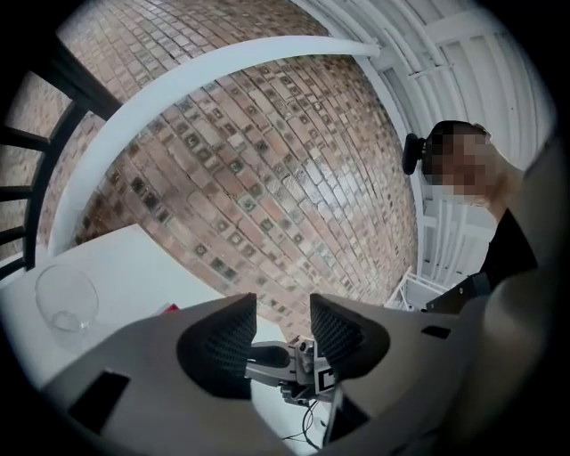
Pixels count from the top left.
What distance is the brick wall at pixel <267, 160> from the camera at (centimetres)? Tell me briefly. 49.7 centimetres from the camera.
How much farther into the scene does point <380, 207> lie than point <313, 197> (centimetres)? Answer in a sentence. Point <380, 207> is farther by 23.0 centimetres.
So which is further, point <251, 275> or point <158, 184>? Answer in a sentence. Point <251, 275> is farther.
Report the depth value at point <395, 187>. Report lengths in centimetres. Tell me briefly. 89.2 centimetres from the camera.
Depth estimate for point <375, 294>, please. Report lengths in centimetres. Answer in a sentence. Point <375, 294> sits about 108.2 centimetres away.
How far is the brick wall at pixel <267, 160> from point <313, 197> (centimetres)? Tell me briefly. Approximately 26.3 centimetres.
Range to point <329, 133> (centimetres)? Tell me briefly. Around 57.6 centimetres.
